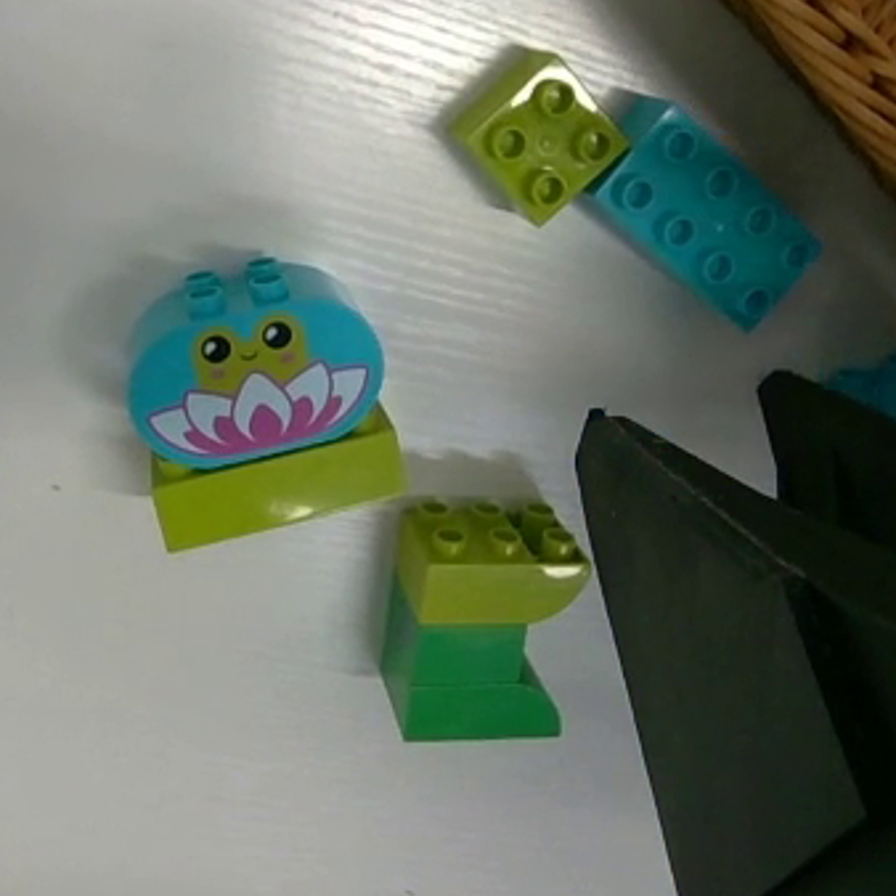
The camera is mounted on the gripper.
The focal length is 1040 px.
> A guess about which side of the lime brick at <478, 563> the light-blue frog brick at <258, 364> is on turned out incorrect. Which side was guessed, right or left?
Right
> Suppose a robot drags the light-blue frog brick at <258, 364> a little to the right. Relative to the image, is that toward the centre or away from the centre?
Toward the centre
